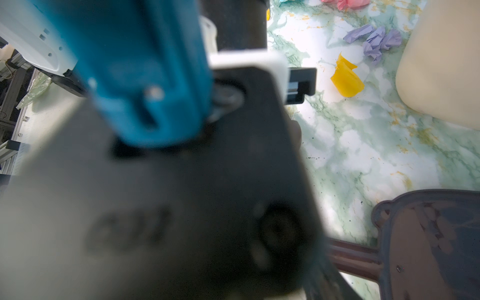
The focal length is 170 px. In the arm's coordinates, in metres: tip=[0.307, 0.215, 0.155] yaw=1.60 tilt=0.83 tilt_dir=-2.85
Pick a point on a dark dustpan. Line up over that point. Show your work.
Dark dustpan: pixel (428, 246)
Spot straight below the gripper: (282, 220)
Error right in the picture ≈ 0.153 m
Error up in the picture ≈ -0.022 m
Picture right, in the arm's axes = (cos(yaw), sin(yaw)) = (cos(1.60), sin(1.60)) = (-0.029, 1.000)
Picture up, in the arm's axes = (-sin(yaw), cos(yaw)) = (-1.000, -0.029)
Move = error right · picture right + error up · picture up = 0.153 · (-0.029, 1.000) + (-0.022) · (-1.000, -0.029) = (0.018, 0.154) m
Goal = tip + move = (0.307, 0.215) + (0.018, 0.154) = (0.325, 0.369) m
Distance to move = √(0.018² + 0.154²) = 0.155 m
Lined up before the move (within 0.02 m)? 0.155 ≥ 0.02, so no
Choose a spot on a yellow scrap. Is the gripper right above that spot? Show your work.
Yellow scrap: pixel (346, 78)
Spot straight below the gripper: (282, 220)
Error right in the picture ≈ 0.102 m
Error up in the picture ≈ 0.174 m
Picture right, in the arm's axes = (cos(yaw), sin(yaw)) = (cos(1.60), sin(1.60)) = (-0.029, 1.000)
Picture up, in the arm's axes = (-sin(yaw), cos(yaw)) = (-1.000, -0.029)
Move = error right · picture right + error up · picture up = 0.102 · (-0.029, 1.000) + 0.174 · (-1.000, -0.029) = (-0.177, 0.097) m
Goal = tip + move = (0.307, 0.215) + (-0.177, 0.097) = (0.130, 0.312) m
Distance to move = √((-0.177)² + 0.097²) = 0.202 m
Lined up (within 0.02 m)? 0.202 ≥ 0.02, so no
